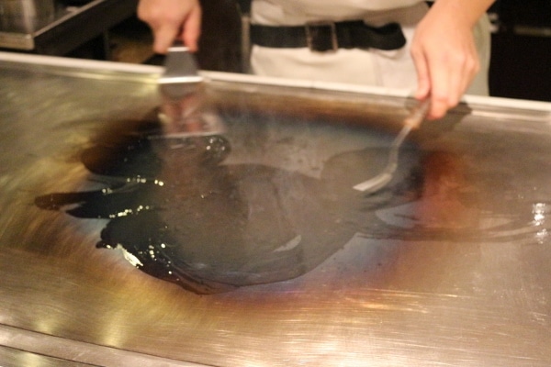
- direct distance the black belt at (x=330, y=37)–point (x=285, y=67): 0.1 metres
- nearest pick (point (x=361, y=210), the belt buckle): point (x=361, y=210)
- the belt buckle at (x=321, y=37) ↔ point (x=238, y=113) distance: 0.2 metres
